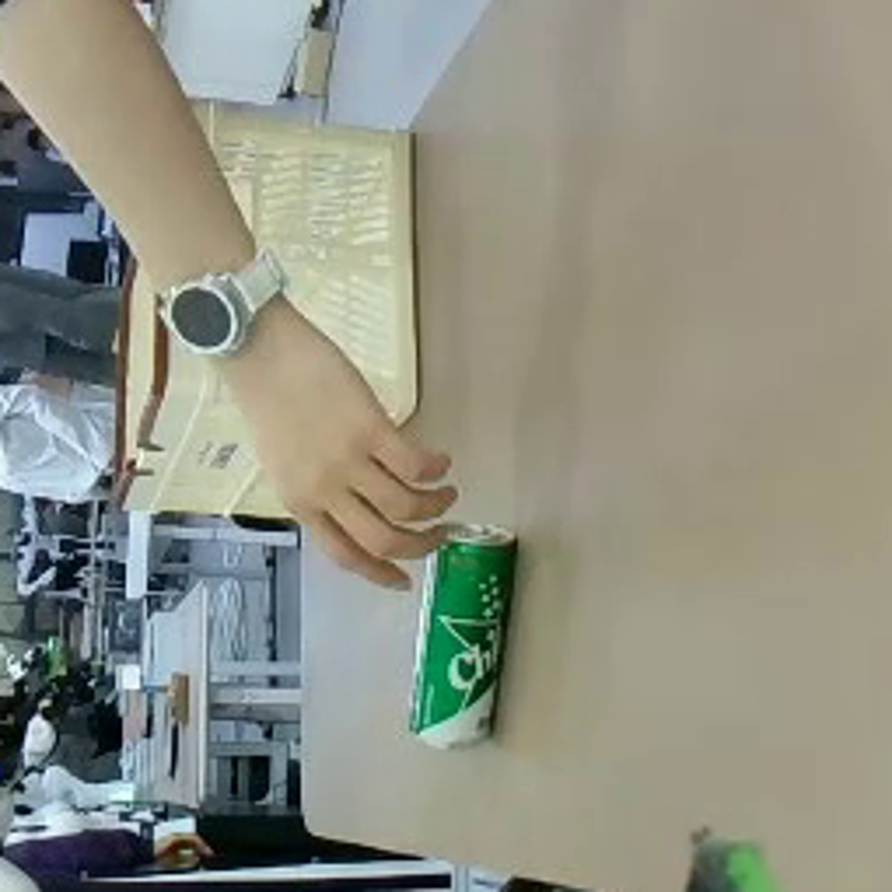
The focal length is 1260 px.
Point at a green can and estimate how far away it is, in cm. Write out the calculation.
Pixel: (473, 575)
Endpoints: (447, 748), (476, 526)
Size in pixels = √((476 − 447)² + (748 − 526)²) = 224 px
Physical size ≈ 14.5 cm
Depth = focal length × physical size / size in pixels = 1260 × 14.5 / 224 = 81.6 cm
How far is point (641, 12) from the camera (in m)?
0.617
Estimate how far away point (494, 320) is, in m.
0.813
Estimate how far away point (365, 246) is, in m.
0.964
